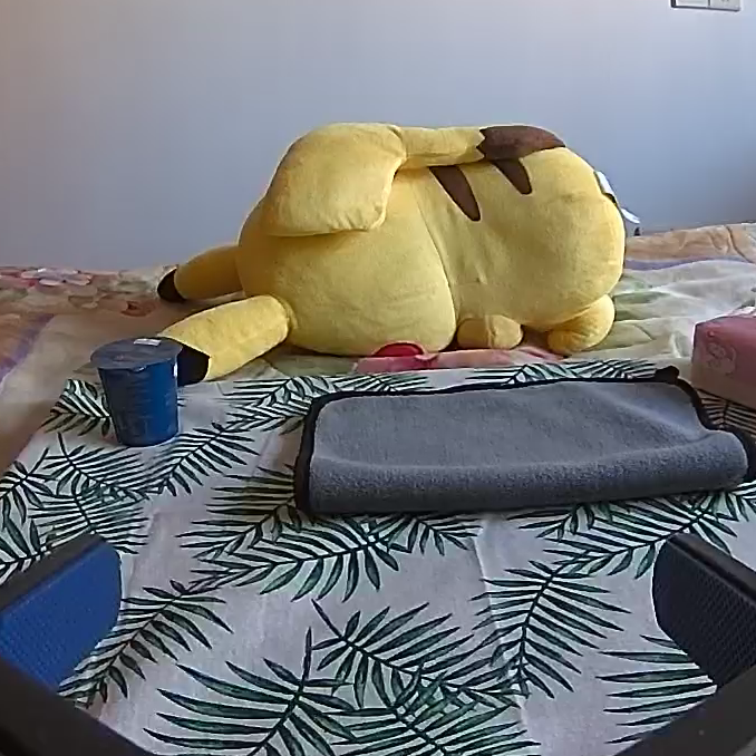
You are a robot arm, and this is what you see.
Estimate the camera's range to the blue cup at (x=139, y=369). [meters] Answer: The blue cup at (x=139, y=369) sits about 0.576 meters away.
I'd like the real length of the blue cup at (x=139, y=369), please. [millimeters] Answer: Roughly 80 millimeters.
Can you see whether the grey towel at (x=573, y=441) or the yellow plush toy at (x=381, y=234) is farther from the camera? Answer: The yellow plush toy is the farther one.
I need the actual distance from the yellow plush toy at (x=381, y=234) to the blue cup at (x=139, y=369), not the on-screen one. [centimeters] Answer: The distance is about 28.9 centimeters.
